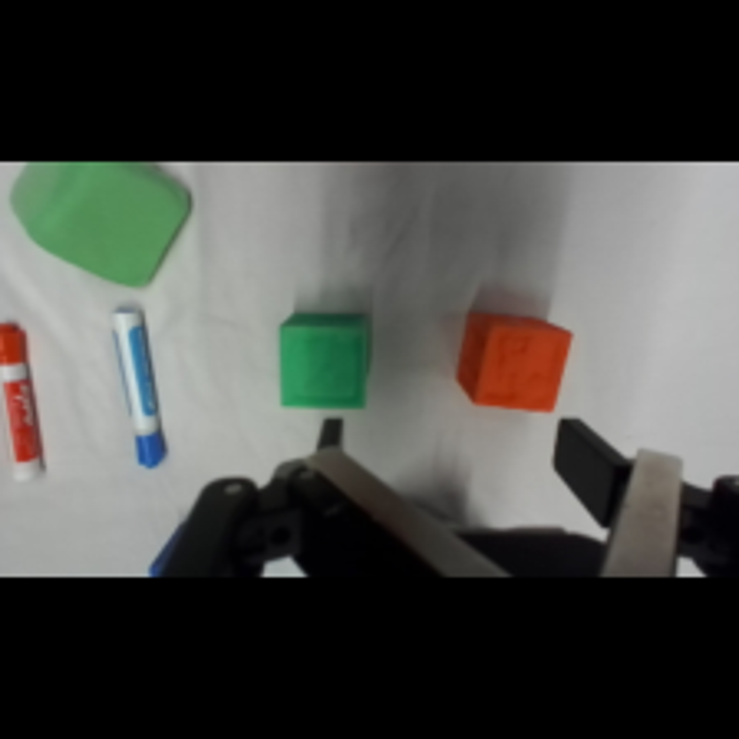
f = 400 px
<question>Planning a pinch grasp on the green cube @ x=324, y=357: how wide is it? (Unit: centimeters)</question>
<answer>about 5.4 cm</answer>
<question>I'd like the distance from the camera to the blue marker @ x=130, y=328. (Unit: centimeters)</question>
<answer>about 27.9 cm</answer>
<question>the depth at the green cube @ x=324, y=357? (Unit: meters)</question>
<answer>about 0.251 m</answer>
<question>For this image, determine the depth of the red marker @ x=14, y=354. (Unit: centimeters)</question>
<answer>about 28.8 cm</answer>
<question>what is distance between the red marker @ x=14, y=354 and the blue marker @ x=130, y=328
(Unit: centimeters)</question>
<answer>about 9.1 cm</answer>
